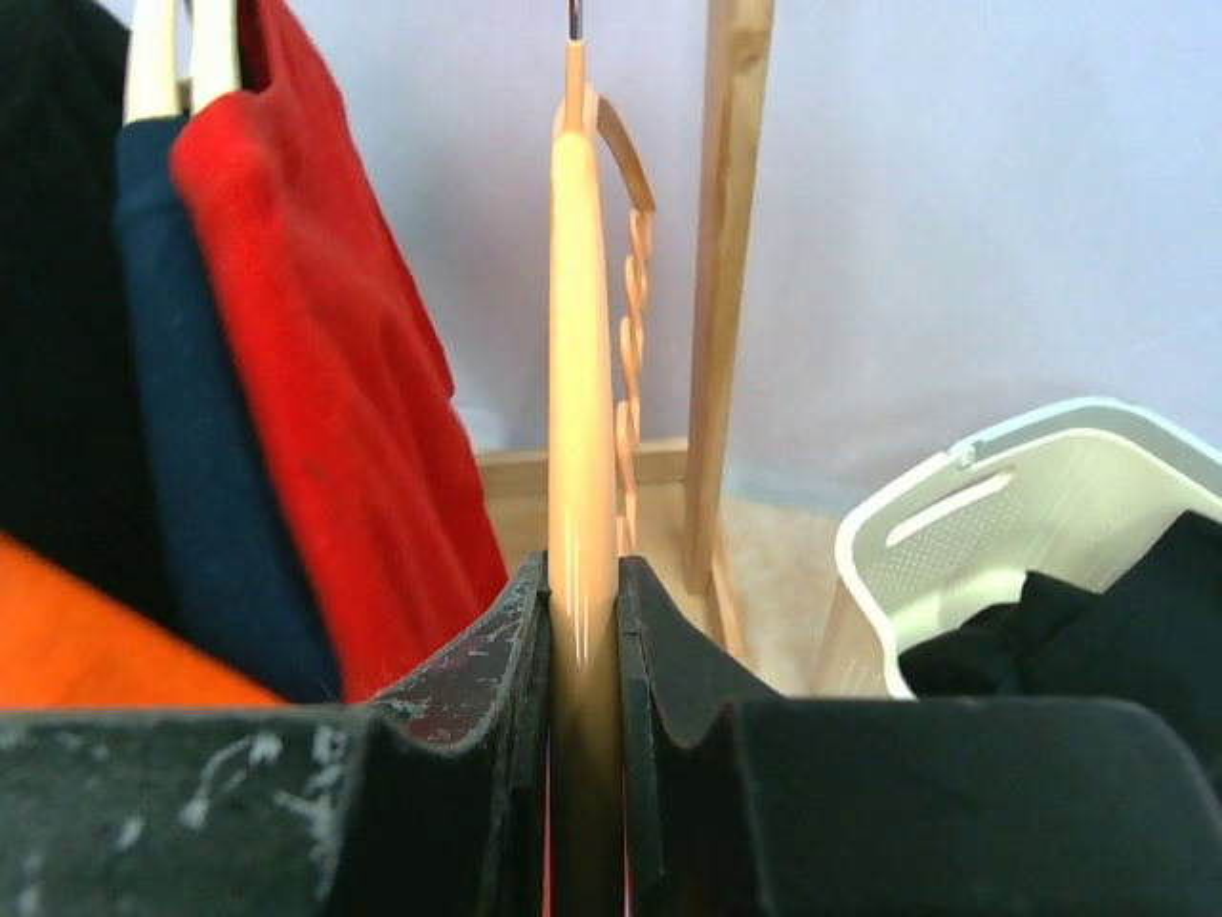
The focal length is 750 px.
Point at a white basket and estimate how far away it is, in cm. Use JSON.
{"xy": [1066, 488], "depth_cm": 55.1}
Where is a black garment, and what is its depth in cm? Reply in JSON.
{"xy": [52, 48], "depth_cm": 25.6}
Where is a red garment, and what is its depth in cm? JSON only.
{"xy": [329, 329], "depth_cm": 19.9}
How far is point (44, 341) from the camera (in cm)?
19.5
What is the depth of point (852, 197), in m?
0.509
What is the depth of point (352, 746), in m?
0.034
